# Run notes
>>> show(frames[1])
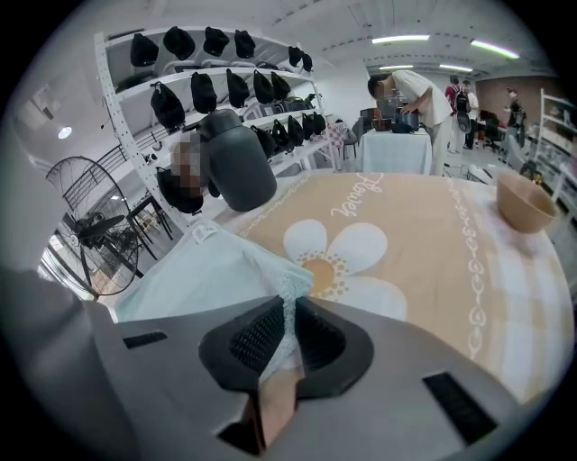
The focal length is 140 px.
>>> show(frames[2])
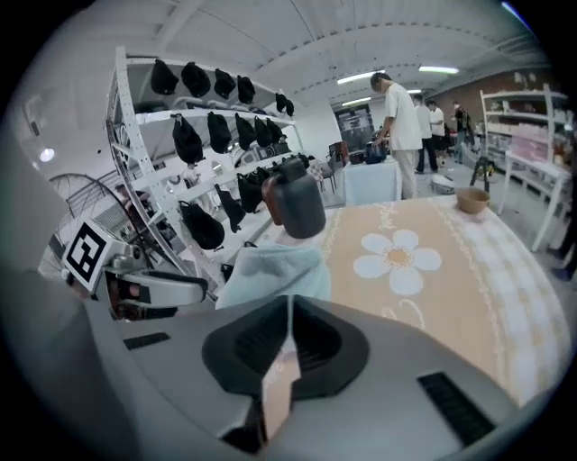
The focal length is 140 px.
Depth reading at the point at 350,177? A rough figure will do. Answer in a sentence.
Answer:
The depth is 1480 millimetres.
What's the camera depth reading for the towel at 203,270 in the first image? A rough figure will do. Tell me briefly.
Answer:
About 170 millimetres.
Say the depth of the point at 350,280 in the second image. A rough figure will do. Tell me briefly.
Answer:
Depth: 236 millimetres.
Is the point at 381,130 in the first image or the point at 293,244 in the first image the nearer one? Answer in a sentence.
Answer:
That's the point at 293,244 in the first image.
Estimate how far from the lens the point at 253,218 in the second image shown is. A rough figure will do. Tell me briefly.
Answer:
About 921 millimetres from the camera.
